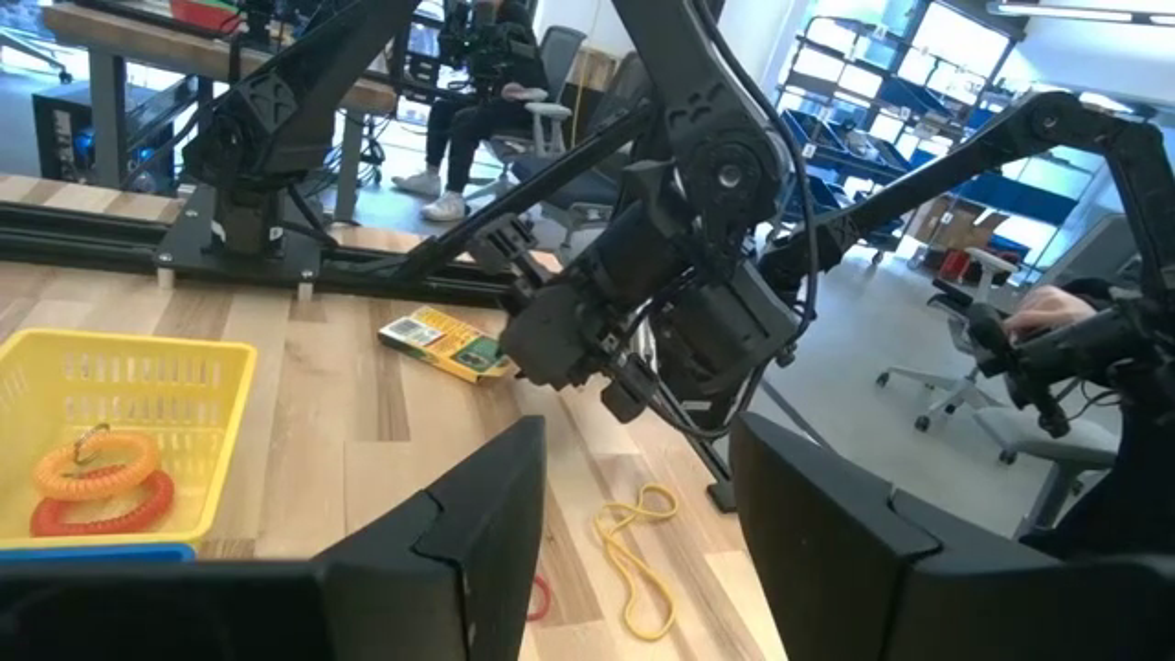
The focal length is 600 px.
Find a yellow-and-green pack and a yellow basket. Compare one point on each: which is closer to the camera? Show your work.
Yellow-and-green pack: at (430, 336), depth ≈ 51.8 cm
Yellow basket: at (160, 386), depth ≈ 34.6 cm
Comparison: 34.6 < 51.8
Closer: yellow basket
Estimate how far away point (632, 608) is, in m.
0.341
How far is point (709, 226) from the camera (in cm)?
34.9
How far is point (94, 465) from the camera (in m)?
0.306
